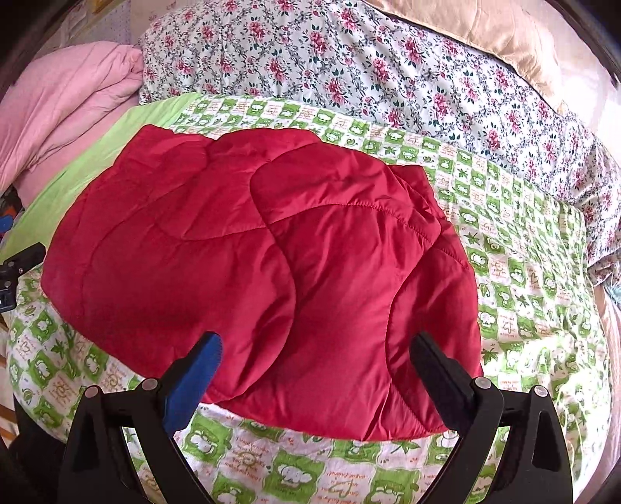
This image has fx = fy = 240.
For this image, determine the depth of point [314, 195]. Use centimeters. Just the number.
19.6
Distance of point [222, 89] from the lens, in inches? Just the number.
18.2
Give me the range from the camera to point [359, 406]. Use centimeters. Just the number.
12.0
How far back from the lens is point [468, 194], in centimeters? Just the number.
38.7
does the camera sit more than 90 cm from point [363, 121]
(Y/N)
N
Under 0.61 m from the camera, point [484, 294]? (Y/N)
Y
